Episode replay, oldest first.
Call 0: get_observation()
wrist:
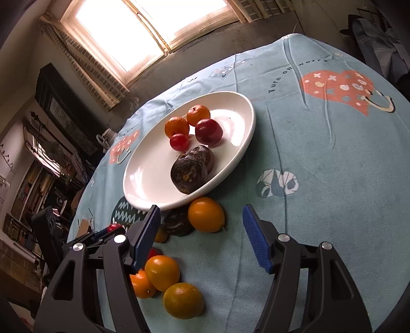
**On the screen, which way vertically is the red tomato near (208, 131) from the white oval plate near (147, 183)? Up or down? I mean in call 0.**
Up.

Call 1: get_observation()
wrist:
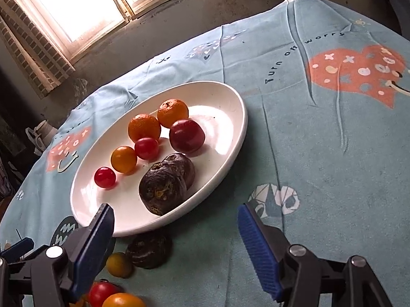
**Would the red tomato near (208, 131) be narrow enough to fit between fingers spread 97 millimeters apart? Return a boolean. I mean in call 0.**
True

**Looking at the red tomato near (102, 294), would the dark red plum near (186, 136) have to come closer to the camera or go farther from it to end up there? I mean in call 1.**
Closer.

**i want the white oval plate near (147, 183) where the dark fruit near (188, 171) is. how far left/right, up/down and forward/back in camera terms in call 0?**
Right by 84 millimeters, up by 24 millimeters and back by 95 millimeters.

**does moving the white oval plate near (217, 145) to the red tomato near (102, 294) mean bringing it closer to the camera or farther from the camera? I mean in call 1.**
Closer.

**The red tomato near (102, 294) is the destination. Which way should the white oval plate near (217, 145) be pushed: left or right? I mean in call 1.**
Left.

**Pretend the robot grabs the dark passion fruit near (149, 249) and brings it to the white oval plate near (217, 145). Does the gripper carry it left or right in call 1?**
Right.

